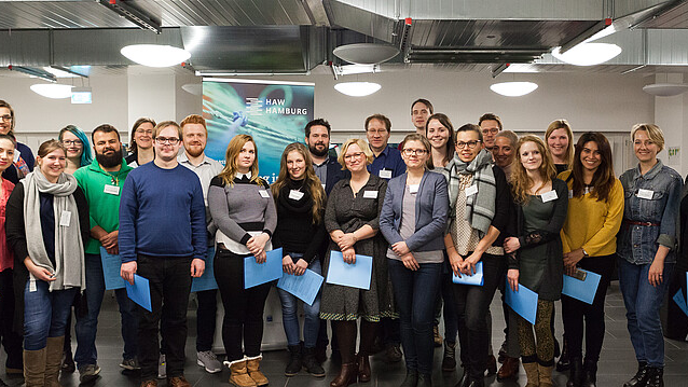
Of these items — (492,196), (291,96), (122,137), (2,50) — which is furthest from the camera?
(122,137)

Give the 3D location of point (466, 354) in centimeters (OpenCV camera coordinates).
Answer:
(75, 98, 352)

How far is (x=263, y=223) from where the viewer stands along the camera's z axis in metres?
3.72

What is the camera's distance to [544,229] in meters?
3.27

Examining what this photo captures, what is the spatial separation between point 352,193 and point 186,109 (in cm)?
593

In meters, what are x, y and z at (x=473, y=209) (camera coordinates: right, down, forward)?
(0.74, 0.09, 3.30)

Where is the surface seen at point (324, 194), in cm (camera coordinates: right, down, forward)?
(-13, 1, 389)

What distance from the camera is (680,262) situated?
333 cm

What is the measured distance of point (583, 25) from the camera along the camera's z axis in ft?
14.7

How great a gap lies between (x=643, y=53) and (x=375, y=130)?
4063 millimetres

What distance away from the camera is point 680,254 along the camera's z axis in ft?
11.0

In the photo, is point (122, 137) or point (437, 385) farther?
point (122, 137)

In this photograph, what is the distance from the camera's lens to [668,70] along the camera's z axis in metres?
6.96

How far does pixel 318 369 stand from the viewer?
152 inches

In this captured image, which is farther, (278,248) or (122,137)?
(122,137)

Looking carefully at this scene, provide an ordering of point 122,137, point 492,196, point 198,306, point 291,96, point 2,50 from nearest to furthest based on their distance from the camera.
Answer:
1. point 492,196
2. point 198,306
3. point 291,96
4. point 2,50
5. point 122,137

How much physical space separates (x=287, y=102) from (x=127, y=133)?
524cm

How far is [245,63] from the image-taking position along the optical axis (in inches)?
260

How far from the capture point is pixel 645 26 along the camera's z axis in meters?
4.46

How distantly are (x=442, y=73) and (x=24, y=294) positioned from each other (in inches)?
299

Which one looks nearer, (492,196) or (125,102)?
(492,196)

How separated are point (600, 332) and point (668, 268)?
546 mm

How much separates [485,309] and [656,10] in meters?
2.55
